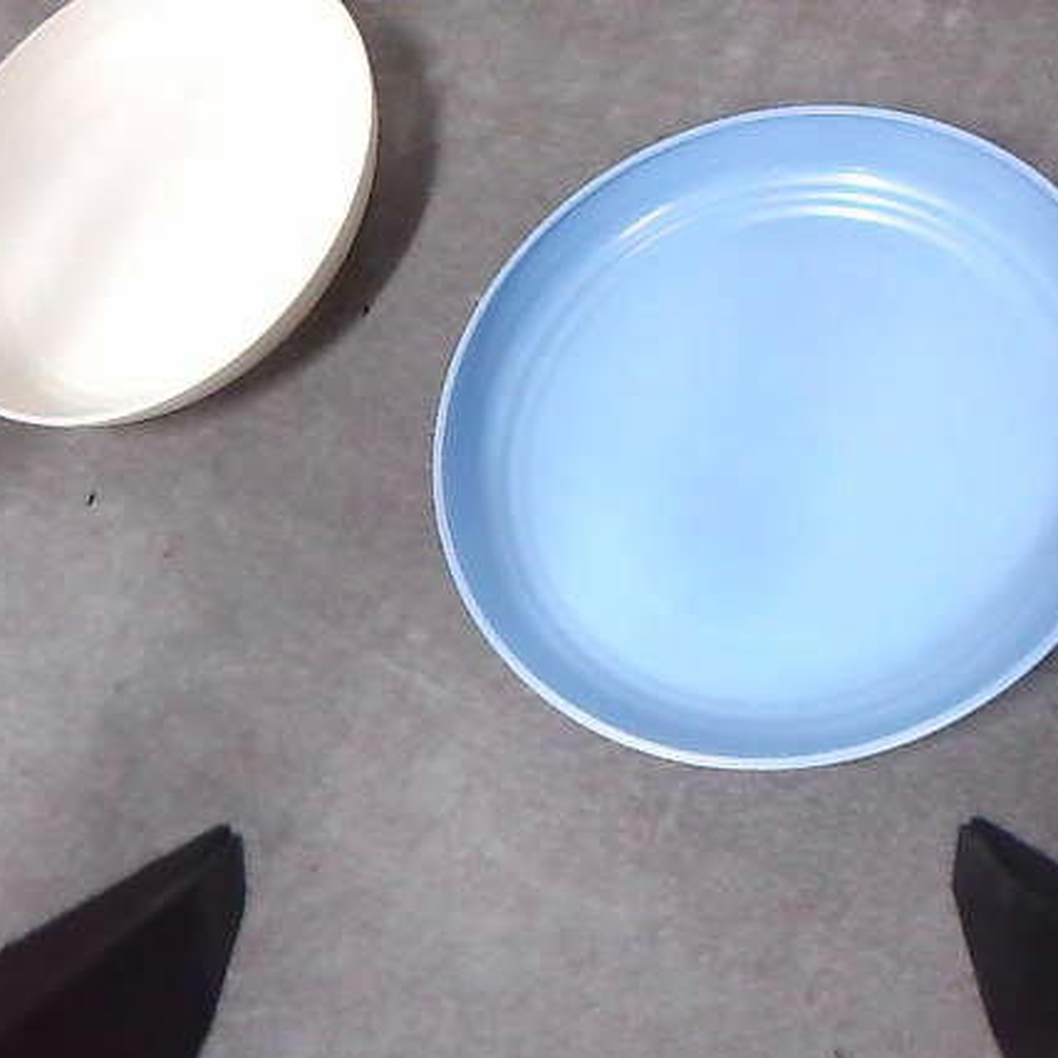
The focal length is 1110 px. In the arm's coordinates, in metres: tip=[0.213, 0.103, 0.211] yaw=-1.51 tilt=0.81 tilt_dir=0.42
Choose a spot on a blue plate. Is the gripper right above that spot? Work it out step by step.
Blue plate: pixel (796, 434)
Going straight down, the gripper lands at: (845, 959)
Error right in the picture ≈ -0.002 m
Error up in the picture ≈ 0.147 m
Picture right, in the arm's axes = (cos(yaw), sin(yaw)) = (cos(-1.51), sin(-1.51)) = (0.061, -0.998)
Picture up, in the arm's axes = (-sin(yaw), cos(yaw)) = (0.998, 0.061)
Move = error right * picture right + error up * picture up = -0.002 * (0.061, -0.998) + 0.147 * (0.998, 0.061) = (0.147, 0.011) m
Goal = tip + move = (0.213, 0.103) + (0.147, 0.011) = (0.360, 0.114) m
Length of the move = sqrt(0.147^2 + 0.011^2) = 0.147 m
Lined up (within 0.02 m)? 0.147 >= 0.02, so no
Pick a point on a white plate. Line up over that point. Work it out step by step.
White plate: pixel (147, 204)
Going straight down, the gripper lands at: (845, 959)
Error right in the picture ≈ -0.244 m
Error up in the picture ≈ 0.277 m
Picture right, in the arm's axes = (cos(yaw), sin(yaw)) = (cos(-1.51), sin(-1.51)) = (0.061, -0.998)
Picture up, in the arm's axes = (-sin(yaw), cos(yaw)) = (0.998, 0.061)
Move = error right * picture right + error up * picture up = -0.244 * (0.061, -0.998) + 0.277 * (0.998, 0.061) = (0.262, 0.260) m
Goal = tip + move = (0.213, 0.103) + (0.262, 0.260) = (0.475, 0.363) m
Length of the move = sqrt(0.262^2 + 0.260^2) = 0.369 m
Lined up before the move (within 0.02 m)? 0.369 >= 0.02, so no
